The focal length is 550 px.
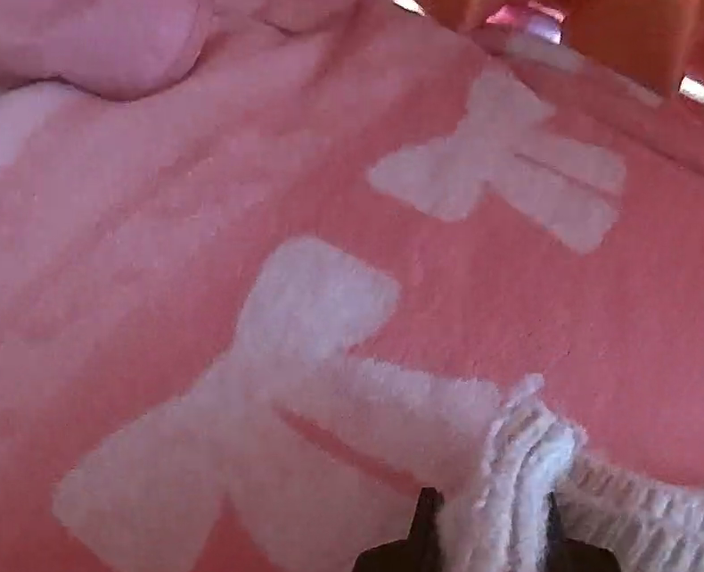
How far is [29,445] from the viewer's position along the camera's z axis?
126 millimetres

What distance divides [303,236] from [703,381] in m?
0.142

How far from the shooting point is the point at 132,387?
0.458 ft

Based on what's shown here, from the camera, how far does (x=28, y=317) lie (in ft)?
0.494

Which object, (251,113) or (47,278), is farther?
(251,113)

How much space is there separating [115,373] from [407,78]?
180 millimetres

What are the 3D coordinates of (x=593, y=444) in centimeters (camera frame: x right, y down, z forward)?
(6.7, 4.4, 13.8)

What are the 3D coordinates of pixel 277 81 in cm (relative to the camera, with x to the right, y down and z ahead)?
(-3.6, -9.0, 23.3)

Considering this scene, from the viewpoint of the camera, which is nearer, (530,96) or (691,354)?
(691,354)

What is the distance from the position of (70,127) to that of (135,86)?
0.032 m

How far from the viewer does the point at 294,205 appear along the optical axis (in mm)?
187

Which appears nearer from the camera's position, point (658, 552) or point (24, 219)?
point (658, 552)

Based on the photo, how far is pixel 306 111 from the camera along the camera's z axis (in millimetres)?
222

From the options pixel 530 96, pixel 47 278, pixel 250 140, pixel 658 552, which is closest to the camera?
pixel 658 552

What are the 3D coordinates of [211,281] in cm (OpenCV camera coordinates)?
(-4.3, -0.2, 16.4)

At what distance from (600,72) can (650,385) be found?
192mm

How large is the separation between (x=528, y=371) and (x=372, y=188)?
3.38 inches

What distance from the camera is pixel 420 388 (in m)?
0.146

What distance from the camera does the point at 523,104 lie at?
0.245m

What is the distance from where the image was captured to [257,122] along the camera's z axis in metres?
0.215

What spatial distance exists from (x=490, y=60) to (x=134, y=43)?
17.4cm

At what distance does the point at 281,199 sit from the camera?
0.617 ft

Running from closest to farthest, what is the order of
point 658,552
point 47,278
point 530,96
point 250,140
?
point 658,552, point 47,278, point 250,140, point 530,96
